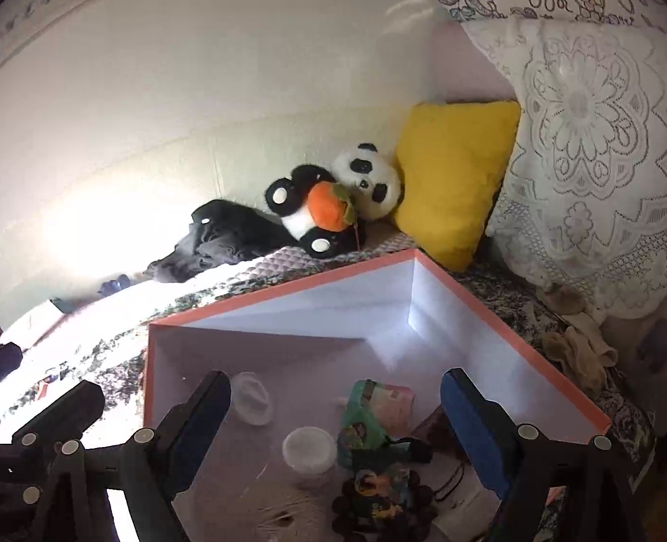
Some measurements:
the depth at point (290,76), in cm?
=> Maybe 63.0 centimetres.
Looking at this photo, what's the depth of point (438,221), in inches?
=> I'd estimate 23.7 inches.
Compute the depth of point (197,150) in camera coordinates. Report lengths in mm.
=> 642 millimetres or so.
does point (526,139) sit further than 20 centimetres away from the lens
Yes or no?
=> yes
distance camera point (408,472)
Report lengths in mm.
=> The camera is 229 millimetres from point (408,472).
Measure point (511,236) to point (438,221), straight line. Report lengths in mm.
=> Close to 168 millimetres.
